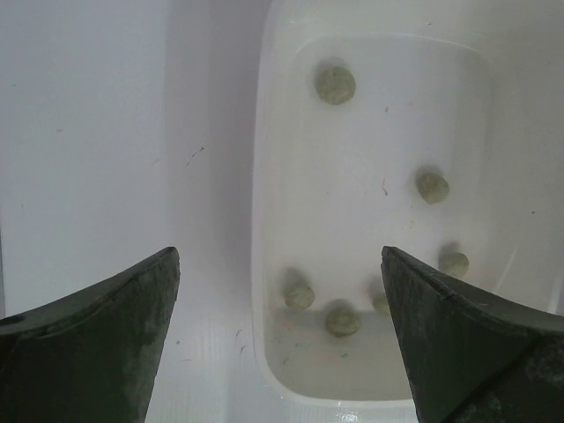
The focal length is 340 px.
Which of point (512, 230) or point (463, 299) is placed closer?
point (463, 299)

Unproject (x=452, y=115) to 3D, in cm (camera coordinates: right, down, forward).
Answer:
(17.2, -9.9, 34.9)

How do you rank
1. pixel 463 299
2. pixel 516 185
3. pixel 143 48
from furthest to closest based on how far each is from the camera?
1. pixel 516 185
2. pixel 143 48
3. pixel 463 299

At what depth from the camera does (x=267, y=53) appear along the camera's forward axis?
0.803ft

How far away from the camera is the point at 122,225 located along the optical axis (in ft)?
1.06

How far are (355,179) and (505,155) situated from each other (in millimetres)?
163

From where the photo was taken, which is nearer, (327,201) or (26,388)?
(26,388)

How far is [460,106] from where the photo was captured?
34.8 centimetres

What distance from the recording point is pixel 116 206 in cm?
31.9

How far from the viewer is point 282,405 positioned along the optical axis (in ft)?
1.24

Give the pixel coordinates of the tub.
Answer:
(263, 176)

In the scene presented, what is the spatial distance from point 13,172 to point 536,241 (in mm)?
492

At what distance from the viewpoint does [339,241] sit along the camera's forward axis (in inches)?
13.97

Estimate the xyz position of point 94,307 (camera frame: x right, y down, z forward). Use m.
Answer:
(-0.047, 0.024, 0.085)

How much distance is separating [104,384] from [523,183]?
1.285ft

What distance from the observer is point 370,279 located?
1.202 feet

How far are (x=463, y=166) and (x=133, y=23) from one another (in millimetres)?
348

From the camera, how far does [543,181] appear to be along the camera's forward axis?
0.32 m
